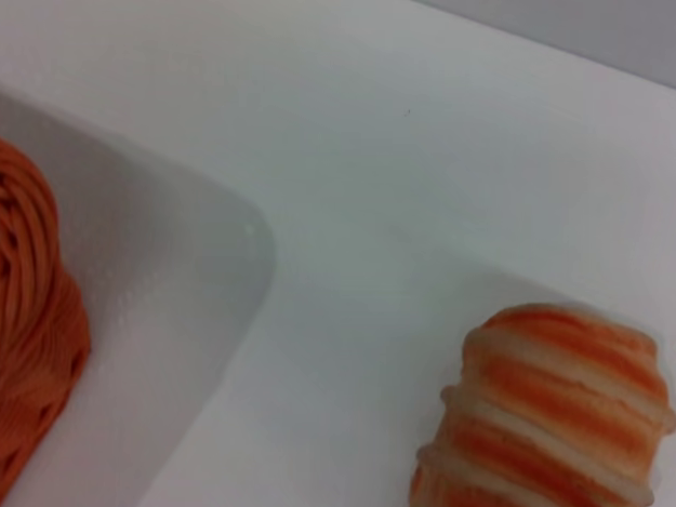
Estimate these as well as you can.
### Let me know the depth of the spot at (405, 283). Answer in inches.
~9.5 in

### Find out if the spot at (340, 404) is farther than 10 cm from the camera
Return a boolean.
true

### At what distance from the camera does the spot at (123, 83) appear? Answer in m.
~0.299 m

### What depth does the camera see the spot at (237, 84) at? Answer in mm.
~288 mm

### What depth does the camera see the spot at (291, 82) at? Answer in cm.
~28.3 cm

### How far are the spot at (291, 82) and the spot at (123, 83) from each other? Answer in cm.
~7.8 cm

